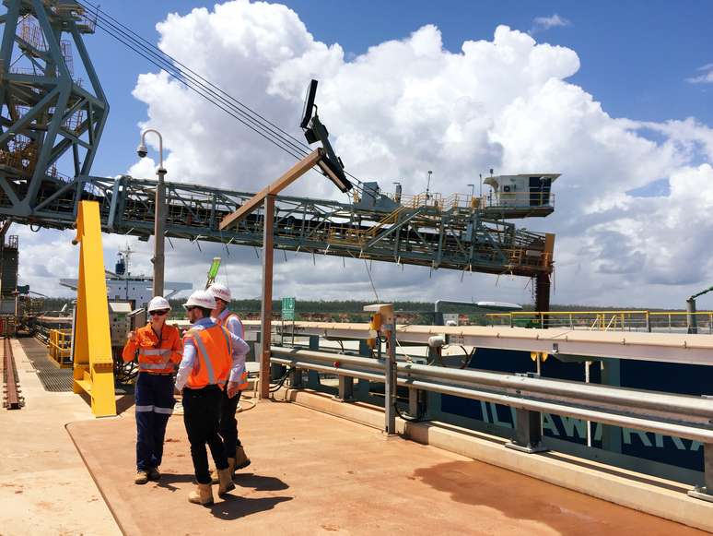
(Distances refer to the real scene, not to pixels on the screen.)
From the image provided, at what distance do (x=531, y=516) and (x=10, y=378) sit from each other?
1222 cm

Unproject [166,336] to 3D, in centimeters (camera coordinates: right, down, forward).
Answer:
(-212, 76, 616)

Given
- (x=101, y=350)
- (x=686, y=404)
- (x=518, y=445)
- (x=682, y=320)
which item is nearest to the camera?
(x=686, y=404)

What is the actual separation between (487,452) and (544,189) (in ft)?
119

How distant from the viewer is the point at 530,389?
18.1ft

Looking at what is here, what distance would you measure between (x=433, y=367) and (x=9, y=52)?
122 ft

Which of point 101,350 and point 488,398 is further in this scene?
point 101,350

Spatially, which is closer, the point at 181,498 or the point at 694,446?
the point at 181,498

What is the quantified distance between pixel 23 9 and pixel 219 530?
42.1 meters

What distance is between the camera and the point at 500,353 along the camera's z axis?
23.5 meters

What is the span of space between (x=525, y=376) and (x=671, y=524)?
6.34ft

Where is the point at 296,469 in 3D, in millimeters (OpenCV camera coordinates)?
(-635, 2113, 5816)

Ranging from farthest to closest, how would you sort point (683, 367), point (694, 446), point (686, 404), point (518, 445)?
point (683, 367)
point (694, 446)
point (518, 445)
point (686, 404)

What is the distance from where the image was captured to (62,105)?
33312 millimetres

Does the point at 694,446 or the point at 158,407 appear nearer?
the point at 158,407

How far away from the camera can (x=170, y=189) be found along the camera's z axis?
3362 centimetres

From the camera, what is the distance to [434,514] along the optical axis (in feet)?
14.7

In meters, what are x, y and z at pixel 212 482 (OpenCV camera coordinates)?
(-1.34, 2.00, 5.15)

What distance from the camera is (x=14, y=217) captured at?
33.7m

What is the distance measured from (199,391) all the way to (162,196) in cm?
771

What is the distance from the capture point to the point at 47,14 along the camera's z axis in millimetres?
35906

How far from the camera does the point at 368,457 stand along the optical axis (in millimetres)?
6266

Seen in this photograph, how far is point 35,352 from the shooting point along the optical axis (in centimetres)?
2153
